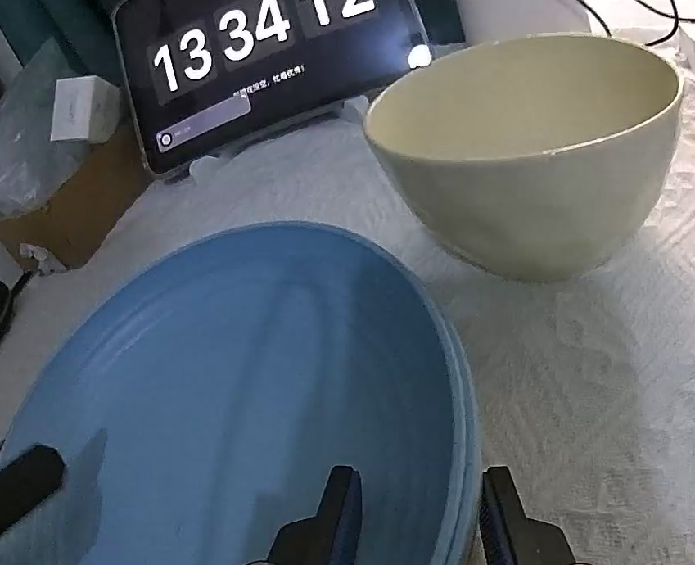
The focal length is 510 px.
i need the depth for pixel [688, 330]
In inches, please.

Roughly 5.5in from the viewpoint.

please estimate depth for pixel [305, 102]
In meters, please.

Somewhere near 0.370m.

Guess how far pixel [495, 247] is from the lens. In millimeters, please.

I'd say 165mm.

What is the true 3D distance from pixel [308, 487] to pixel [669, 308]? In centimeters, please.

Estimated: 13.5cm.

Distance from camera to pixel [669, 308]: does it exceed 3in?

Yes

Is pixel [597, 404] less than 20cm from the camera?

Yes

